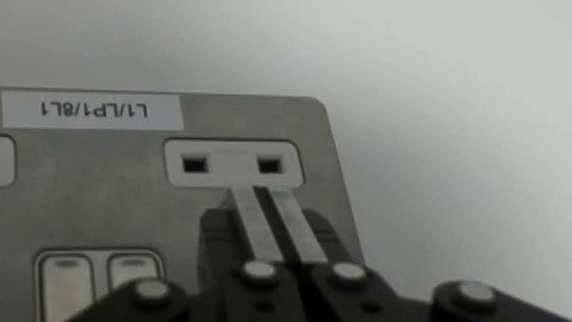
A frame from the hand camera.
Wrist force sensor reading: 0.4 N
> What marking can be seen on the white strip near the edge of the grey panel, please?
Upside-down black letters and numbers
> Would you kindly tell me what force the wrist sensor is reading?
0.4 N
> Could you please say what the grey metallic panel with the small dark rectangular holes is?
A wall socket plate
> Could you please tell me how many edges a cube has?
Twelve edges
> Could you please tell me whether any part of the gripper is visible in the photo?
Yes, it is.
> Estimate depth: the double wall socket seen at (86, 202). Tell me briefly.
Around 19.0 centimetres.
